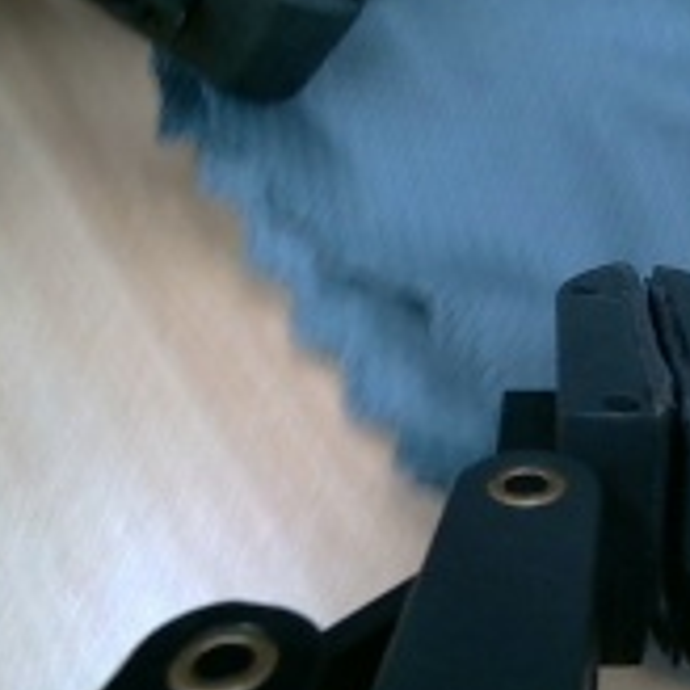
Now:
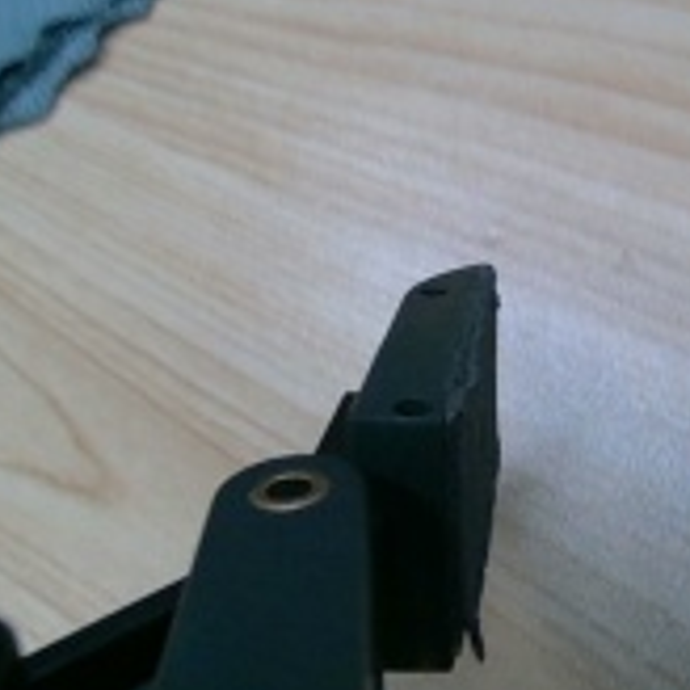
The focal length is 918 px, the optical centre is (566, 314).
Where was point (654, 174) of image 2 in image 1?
out of view
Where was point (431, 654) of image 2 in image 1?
on the gripper
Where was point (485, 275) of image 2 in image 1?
on the gripper
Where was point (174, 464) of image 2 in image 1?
out of view
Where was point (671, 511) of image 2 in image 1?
out of view
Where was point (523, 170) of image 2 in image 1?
out of view
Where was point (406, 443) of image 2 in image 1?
on the gripper
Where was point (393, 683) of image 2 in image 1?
on the gripper
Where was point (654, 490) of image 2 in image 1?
out of view
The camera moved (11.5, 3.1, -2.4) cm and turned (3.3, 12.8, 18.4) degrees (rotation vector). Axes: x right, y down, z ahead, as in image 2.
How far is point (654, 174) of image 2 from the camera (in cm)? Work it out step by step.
Match in image 1: out of view, so can't triangulate
Depth: about 13.8 cm
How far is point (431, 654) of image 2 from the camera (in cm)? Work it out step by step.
Match in image 1: it moves with the camera, so can't triangulate
Depth: about 7.6 cm
